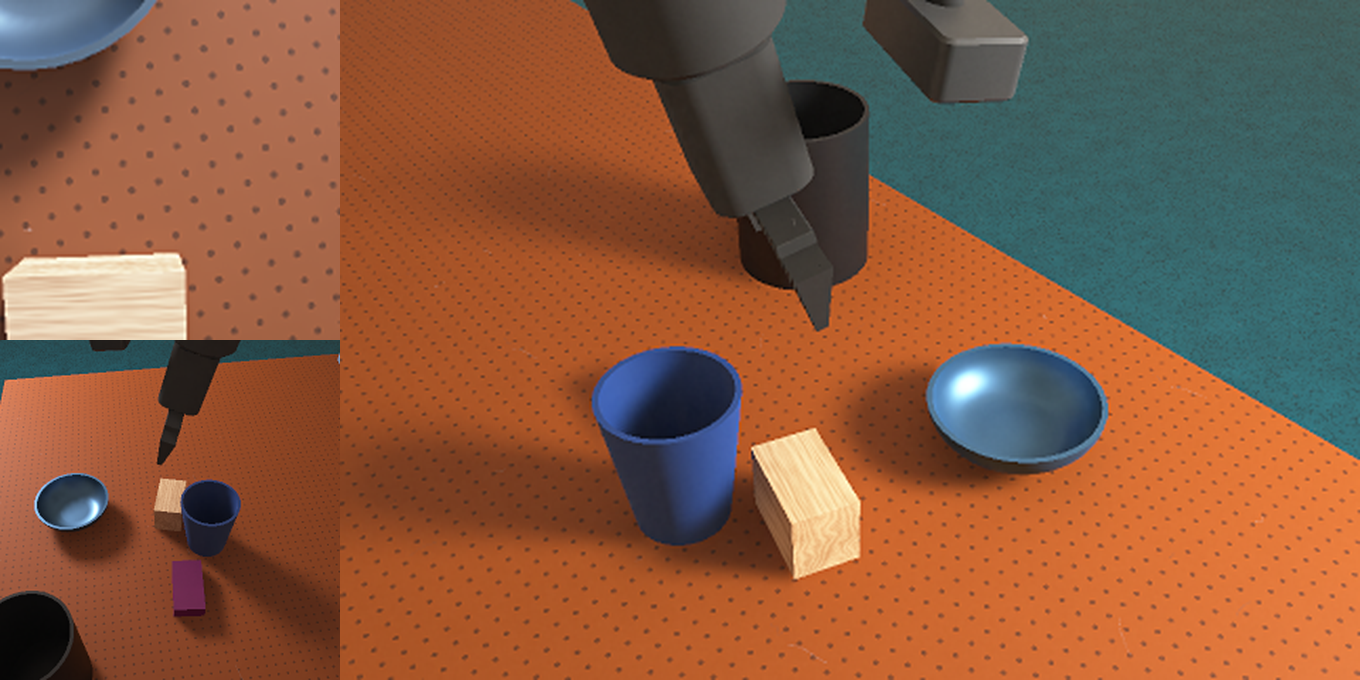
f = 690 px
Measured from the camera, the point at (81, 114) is 23.7 centimeters away.
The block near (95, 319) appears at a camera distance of 20.0 centimeters.
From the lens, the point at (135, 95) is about 23.7 centimeters away.
